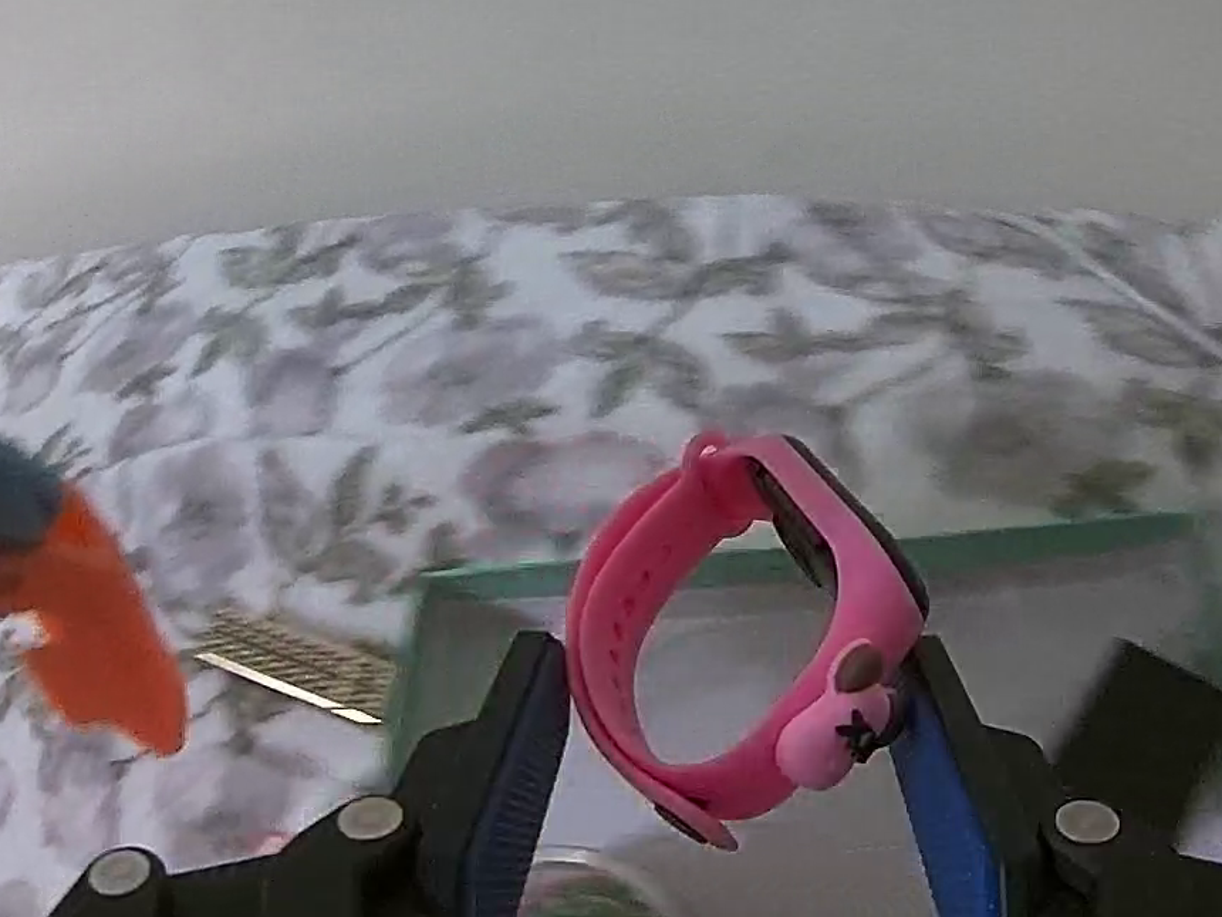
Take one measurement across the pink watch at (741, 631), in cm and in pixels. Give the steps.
Real size ≈ 5.0 cm
Edge pixels: (605, 758), (870, 514)
Size in pixels = √((870 − 605)² + (758 − 514)²) = 360 px
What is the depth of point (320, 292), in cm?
38.8
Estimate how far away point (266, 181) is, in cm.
43.5
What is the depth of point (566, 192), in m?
0.419
